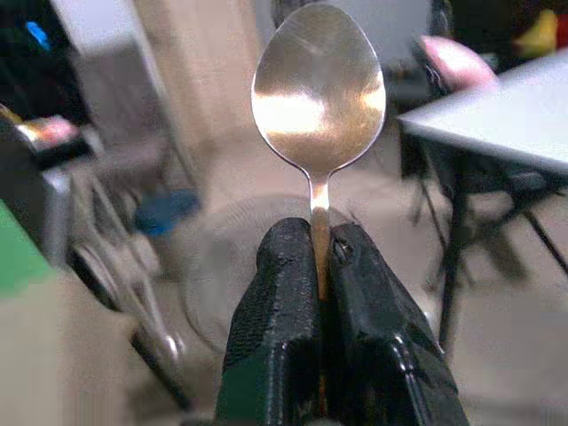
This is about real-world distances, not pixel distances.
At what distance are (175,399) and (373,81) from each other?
96.1cm

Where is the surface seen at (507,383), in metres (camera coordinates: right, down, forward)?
(0.499, 0.385, 0.820)

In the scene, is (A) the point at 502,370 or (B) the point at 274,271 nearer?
(B) the point at 274,271

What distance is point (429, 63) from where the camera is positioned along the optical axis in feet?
2.924

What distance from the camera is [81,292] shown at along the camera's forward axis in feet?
1.163

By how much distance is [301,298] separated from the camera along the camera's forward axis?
6.4 cm

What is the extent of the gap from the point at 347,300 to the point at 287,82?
0.078 meters

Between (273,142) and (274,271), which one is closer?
(274,271)

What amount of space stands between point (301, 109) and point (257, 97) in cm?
1.5

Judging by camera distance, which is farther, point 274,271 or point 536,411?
point 536,411

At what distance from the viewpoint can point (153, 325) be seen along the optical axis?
0.851m

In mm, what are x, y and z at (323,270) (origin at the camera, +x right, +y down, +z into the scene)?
(9, 13, 87)

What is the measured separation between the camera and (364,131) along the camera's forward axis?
111mm

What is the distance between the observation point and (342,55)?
0.376ft

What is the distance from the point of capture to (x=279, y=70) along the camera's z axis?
11.7cm

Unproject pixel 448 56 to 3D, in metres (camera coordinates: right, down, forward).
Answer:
(0.391, -0.384, 0.872)

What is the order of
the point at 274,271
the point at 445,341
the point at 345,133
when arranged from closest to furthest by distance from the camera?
the point at 274,271 → the point at 345,133 → the point at 445,341

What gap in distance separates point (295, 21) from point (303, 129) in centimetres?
3.6

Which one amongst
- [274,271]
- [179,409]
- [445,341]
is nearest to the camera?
[274,271]

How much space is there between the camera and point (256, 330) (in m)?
0.060

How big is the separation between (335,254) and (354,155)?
1.61 inches

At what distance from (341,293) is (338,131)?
2.38 inches

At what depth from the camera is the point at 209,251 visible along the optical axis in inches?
29.61
